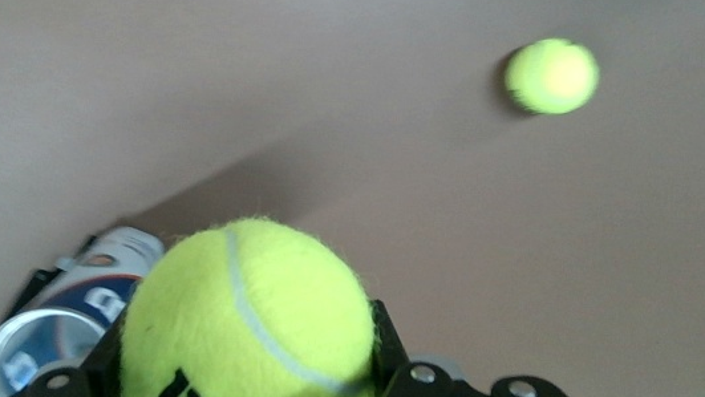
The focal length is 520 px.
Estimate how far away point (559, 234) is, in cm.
51.7
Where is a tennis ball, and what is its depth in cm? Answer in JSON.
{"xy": [248, 336], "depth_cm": 10.7}
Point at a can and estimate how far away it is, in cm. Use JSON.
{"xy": [60, 327], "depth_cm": 35.0}
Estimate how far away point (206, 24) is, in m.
0.465
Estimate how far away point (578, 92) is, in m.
0.430
